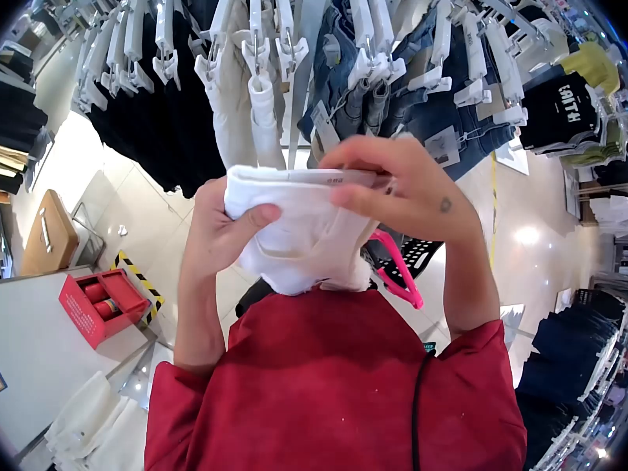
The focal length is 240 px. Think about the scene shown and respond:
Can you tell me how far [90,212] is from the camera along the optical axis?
1.242 meters

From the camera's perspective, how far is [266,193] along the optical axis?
0.555 feet

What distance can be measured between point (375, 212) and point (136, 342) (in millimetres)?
1742

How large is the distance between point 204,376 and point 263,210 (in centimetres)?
23.8

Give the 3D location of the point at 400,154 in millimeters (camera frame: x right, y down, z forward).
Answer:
(59, -55, 150)

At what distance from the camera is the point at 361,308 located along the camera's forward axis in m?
0.412

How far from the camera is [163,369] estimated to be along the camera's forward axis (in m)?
0.250

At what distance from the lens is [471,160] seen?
352 millimetres

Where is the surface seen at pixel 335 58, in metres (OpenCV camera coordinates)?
(0.033, -0.263, 0.285)

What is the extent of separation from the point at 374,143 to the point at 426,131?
0.417 metres

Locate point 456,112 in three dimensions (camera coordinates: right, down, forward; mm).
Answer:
(282, -244, 367)

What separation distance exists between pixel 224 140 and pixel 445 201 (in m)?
0.278

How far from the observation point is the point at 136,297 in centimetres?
118.7

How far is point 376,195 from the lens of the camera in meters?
0.166

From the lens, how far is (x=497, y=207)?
1.676 meters

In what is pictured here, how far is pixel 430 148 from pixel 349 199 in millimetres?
400

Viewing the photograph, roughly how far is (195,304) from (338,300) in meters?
0.281

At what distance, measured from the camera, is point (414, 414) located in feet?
0.562
